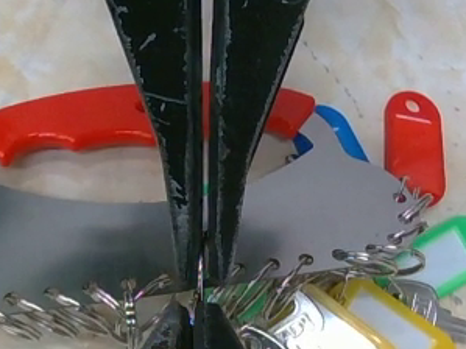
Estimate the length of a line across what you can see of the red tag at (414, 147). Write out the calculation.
Actual size: about 2.1 cm
Endpoints: (385, 147), (441, 147)
Apparent size = 441 - 385 = 56 px
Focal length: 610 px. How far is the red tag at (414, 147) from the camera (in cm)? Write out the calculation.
Depth = focal length * actual size / apparent size = 610 * 2.1 / 56 = 22.9 cm
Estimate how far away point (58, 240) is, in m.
0.165
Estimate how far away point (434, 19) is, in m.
0.249
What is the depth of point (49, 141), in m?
0.197
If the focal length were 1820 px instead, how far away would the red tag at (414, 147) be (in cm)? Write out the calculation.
Depth = focal length * actual size / apparent size = 1820 * 2.1 / 56 = 68.2 cm
